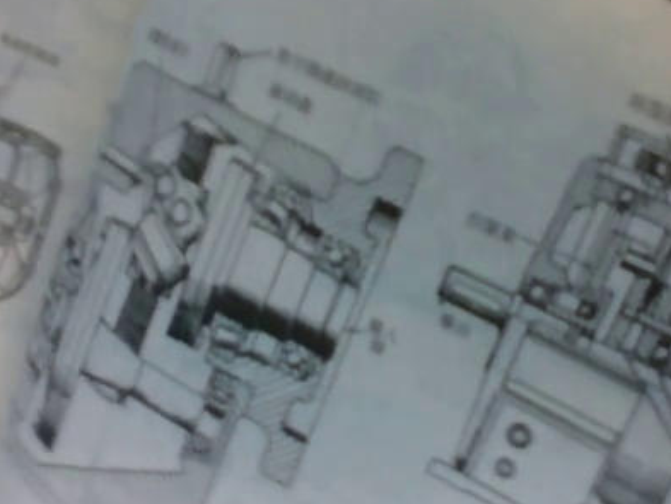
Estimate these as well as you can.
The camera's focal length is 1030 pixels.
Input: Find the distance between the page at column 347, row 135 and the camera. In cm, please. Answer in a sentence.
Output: The distance between the lens and the page at column 347, row 135 is 16.1 centimeters.
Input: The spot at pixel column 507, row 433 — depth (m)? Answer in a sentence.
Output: Along the camera's viewing axis, the spot at pixel column 507, row 433 is 0.147 meters out.
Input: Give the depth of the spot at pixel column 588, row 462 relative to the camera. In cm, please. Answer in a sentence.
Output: From the lens, the spot at pixel column 588, row 462 is about 14.1 centimeters away.
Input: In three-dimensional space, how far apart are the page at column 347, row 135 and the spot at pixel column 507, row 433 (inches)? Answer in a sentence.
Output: As the crow flies, the page at column 347, row 135 to the spot at pixel column 507, row 433 is 2.0 inches.
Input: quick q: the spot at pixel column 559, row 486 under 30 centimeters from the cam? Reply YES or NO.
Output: YES.
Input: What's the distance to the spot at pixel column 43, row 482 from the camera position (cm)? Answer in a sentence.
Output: The distance between the lens and the spot at pixel column 43, row 482 is 18.7 centimeters.
